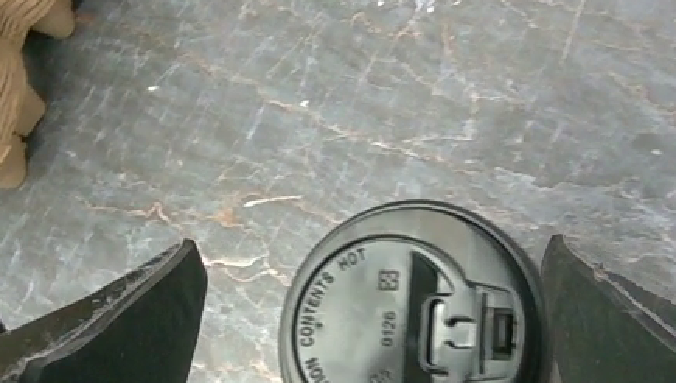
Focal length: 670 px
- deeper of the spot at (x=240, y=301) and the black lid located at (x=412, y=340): the spot at (x=240, y=301)
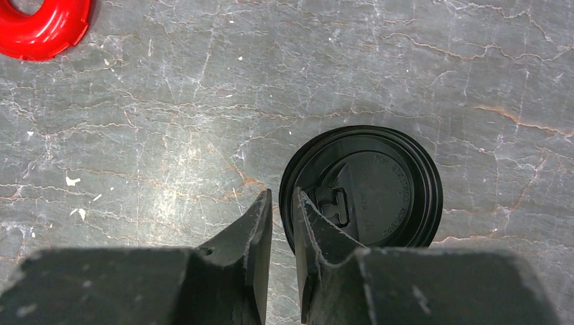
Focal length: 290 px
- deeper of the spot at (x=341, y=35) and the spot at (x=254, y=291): the spot at (x=341, y=35)
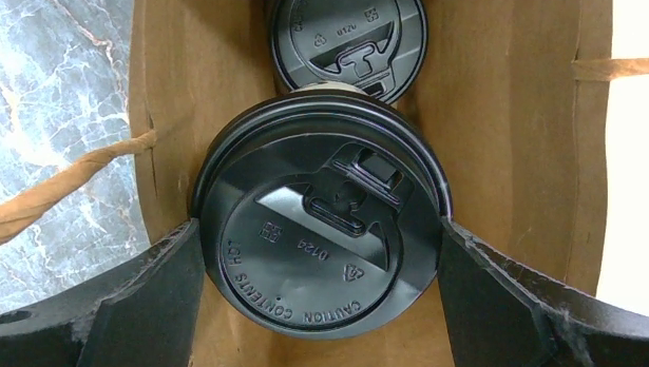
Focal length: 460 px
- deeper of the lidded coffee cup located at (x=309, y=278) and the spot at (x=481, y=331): the lidded coffee cup located at (x=309, y=278)
